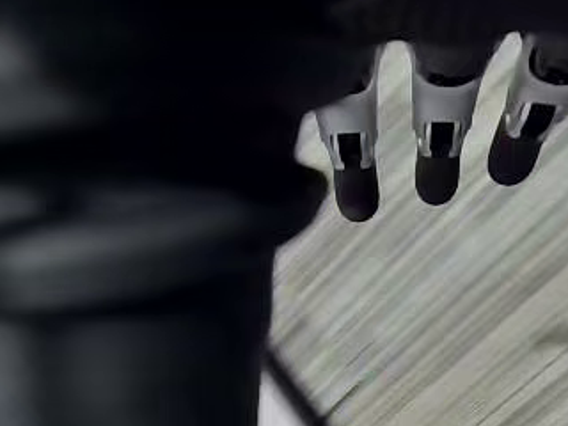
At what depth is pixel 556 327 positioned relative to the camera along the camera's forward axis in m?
0.561

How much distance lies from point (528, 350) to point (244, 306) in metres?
0.608

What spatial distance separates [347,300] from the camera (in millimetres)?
712

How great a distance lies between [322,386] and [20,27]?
27.99 inches

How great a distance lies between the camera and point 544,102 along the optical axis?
14.7cm

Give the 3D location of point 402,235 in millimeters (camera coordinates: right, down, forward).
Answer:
(151, 28, 686)

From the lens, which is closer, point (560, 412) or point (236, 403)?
point (236, 403)

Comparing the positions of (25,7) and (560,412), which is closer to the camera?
(25,7)

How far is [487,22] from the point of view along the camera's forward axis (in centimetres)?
6.0

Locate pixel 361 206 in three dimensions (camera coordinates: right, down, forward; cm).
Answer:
(2.3, -0.2, 16.1)

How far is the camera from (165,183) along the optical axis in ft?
0.157

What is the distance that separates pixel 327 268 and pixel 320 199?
686 mm

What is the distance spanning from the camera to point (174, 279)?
4.9cm

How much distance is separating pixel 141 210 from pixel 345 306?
681 mm

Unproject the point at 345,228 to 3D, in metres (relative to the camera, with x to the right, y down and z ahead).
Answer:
(0.083, 0.021, 0.734)

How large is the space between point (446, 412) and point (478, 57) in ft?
1.921

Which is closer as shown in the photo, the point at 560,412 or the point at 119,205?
the point at 119,205

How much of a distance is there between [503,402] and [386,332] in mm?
170

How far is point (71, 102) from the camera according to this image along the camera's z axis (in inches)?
1.75

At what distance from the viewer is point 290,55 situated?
1.99 inches

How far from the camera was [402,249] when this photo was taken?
0.682 metres
